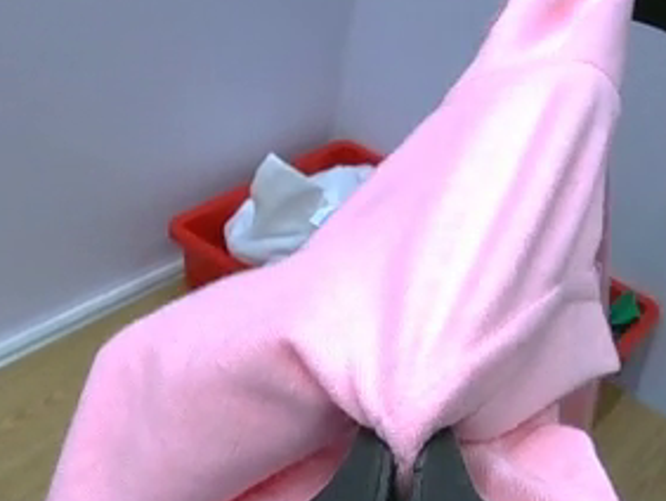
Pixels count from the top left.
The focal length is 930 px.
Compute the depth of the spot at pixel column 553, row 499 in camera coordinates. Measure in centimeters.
15.0 cm
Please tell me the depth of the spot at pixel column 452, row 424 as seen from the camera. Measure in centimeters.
13.9 cm
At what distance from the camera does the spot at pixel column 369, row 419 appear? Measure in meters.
0.135 m
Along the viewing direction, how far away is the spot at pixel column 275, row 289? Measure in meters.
0.157 m
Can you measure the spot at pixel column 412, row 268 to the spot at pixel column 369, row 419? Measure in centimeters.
3.0 cm
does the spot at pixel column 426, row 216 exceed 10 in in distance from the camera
No
